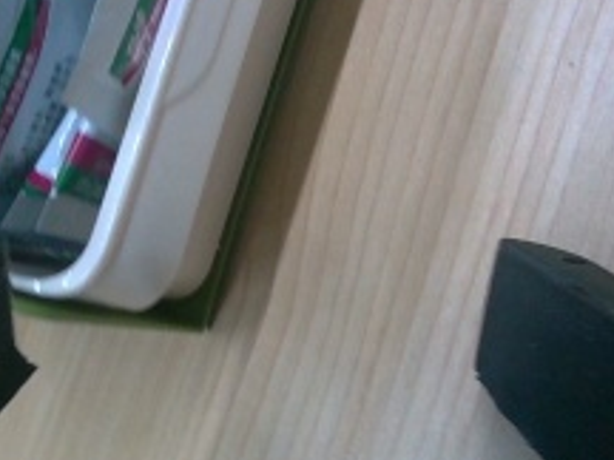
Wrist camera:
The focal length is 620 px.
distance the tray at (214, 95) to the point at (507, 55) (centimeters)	6.4
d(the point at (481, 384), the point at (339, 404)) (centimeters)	3.8
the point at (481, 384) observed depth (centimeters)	12.1
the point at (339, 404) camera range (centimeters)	14.7
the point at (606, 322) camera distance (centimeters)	7.9
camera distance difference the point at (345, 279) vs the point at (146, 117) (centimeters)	3.4
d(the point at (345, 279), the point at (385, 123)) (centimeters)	4.1
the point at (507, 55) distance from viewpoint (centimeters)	14.5
